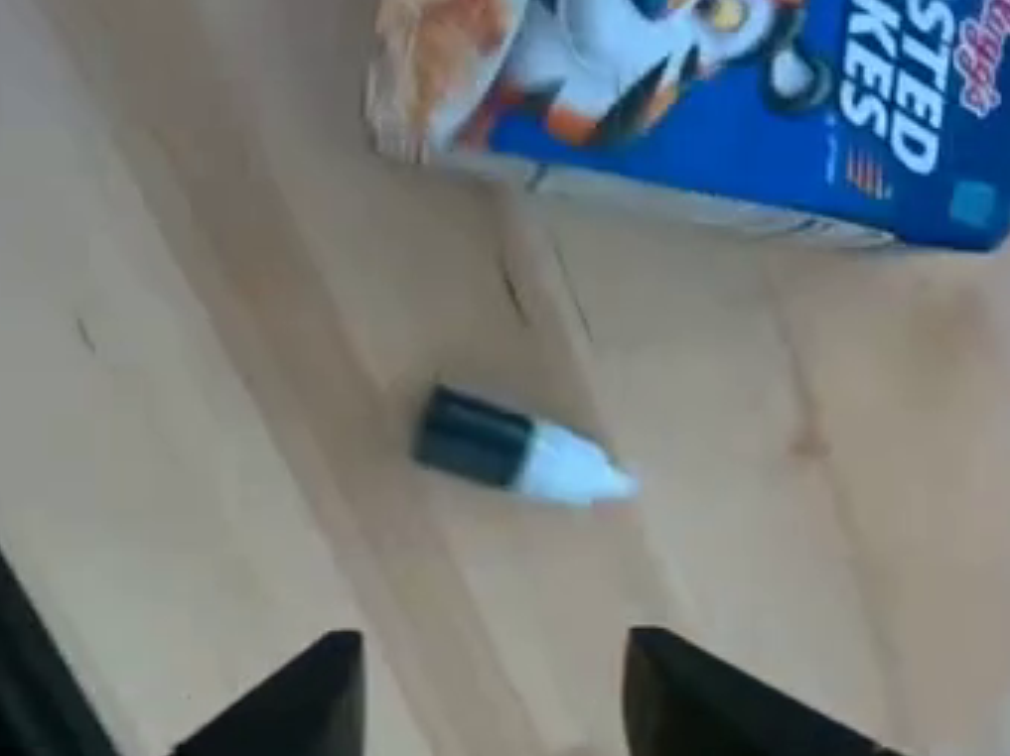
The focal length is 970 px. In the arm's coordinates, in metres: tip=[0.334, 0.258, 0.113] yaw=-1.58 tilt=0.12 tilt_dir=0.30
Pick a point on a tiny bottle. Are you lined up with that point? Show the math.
Tiny bottle: pixel (516, 450)
Spot straight below the gripper: (492, 489)
Offset right in the picture: about 0.005 m
Offset up in the picture: about 0.009 m
Picture right, in the arm's axes = (cos(yaw), sin(yaw)) = (cos(-1.58), sin(-1.58)) = (-0.009, -1.000)
Picture up, in the arm's axes = (-sin(yaw), cos(yaw)) = (1.000, -0.009)
Move = offset right * picture right + offset up * picture up = 0.005 * (-0.009, -1.000) + 0.009 * (1.000, -0.009) = (0.009, -0.005) m
Goal = tip + move = (0.334, 0.258) + (0.009, -0.005) = (0.343, 0.253) m
Length of the move = sqrt(0.009^2 + (-0.005)^2) = 0.010 m
Lined up (within 0.02 m)? 0.010 < 0.02, so yes
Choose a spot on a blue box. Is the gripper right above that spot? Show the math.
Blue box: pixel (728, 93)
Spot straight below the gripper: (492, 489)
Offset right in the picture: about 0.039 m
Offset up in the picture: about 0.076 m
Picture right, in the arm's axes = (cos(yaw), sin(yaw)) = (cos(-1.58), sin(-1.58)) = (-0.009, -1.000)
Picture up, in the arm's axes = (-sin(yaw), cos(yaw)) = (1.000, -0.009)
Move = offset right * picture right + offset up * picture up = 0.039 * (-0.009, -1.000) + 0.076 * (1.000, -0.009) = (0.076, -0.040) m
Goal = tip + move = (0.334, 0.258) + (0.076, -0.040) = (0.410, 0.218) m
Length of the move = sqrt(0.076^2 + (-0.040)^2) = 0.086 m
Lined up (within 0.02 m)? 0.086 >= 0.02, so no
